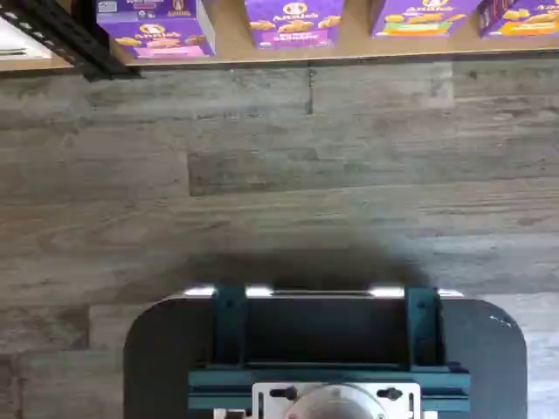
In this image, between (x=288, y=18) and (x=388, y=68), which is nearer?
(x=288, y=18)

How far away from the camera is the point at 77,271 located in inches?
39.47

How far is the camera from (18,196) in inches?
39.68

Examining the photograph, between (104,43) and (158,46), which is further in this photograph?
(104,43)

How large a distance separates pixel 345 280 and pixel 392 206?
16.5 centimetres

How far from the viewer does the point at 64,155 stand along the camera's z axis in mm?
1006

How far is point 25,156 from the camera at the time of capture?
100.9 cm

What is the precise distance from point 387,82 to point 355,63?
2.78 inches

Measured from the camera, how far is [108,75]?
38.75 inches

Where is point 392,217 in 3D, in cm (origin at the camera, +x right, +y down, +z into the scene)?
(19.8, -0.2, 98.6)

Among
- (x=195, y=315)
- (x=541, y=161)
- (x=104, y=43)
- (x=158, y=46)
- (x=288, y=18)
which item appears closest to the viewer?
(x=195, y=315)

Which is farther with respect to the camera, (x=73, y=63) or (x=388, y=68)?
(x=388, y=68)

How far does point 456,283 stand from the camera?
98.1 cm

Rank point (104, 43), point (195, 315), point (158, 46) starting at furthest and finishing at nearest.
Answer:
point (104, 43)
point (158, 46)
point (195, 315)

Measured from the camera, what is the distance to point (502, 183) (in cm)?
98.2

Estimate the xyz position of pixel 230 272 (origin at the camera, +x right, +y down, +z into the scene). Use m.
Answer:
(-0.108, 0.102, 0.994)

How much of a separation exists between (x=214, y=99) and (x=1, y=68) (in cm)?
38.4

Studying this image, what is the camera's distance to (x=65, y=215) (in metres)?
1.005

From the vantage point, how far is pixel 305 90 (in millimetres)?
995

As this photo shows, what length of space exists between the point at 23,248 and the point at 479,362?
0.828 meters

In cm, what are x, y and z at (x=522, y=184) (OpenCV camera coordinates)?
(43.6, -6.4, 98.1)

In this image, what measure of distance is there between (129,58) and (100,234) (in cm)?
32.8

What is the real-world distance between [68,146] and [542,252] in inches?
35.78
